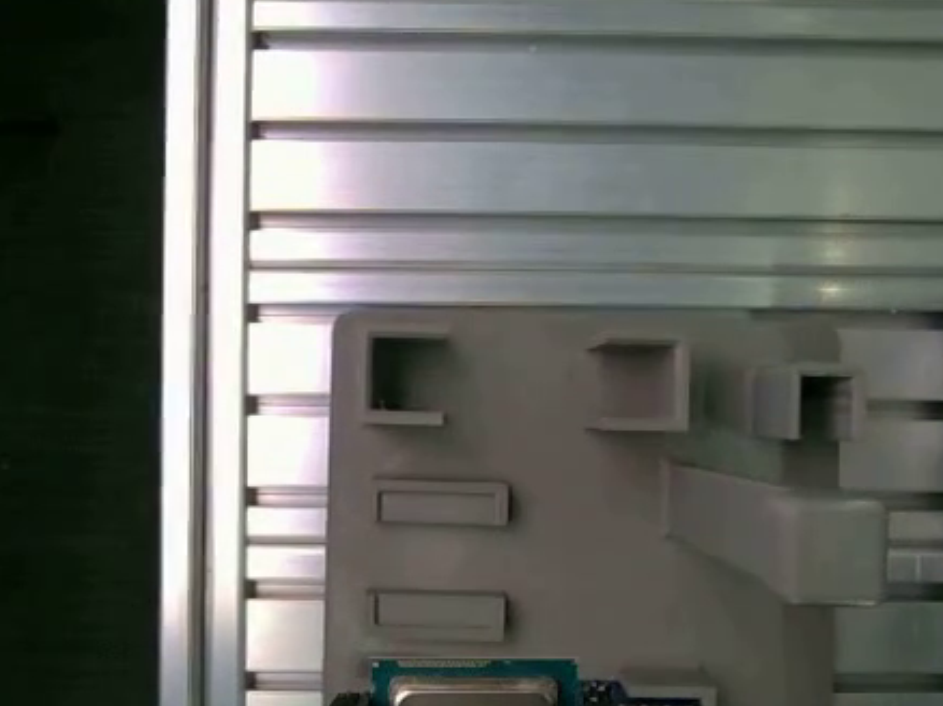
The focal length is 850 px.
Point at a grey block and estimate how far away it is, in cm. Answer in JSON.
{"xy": [814, 545], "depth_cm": 22.3}
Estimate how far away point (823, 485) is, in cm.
36.3
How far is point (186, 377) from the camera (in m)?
0.367
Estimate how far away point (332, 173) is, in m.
0.371
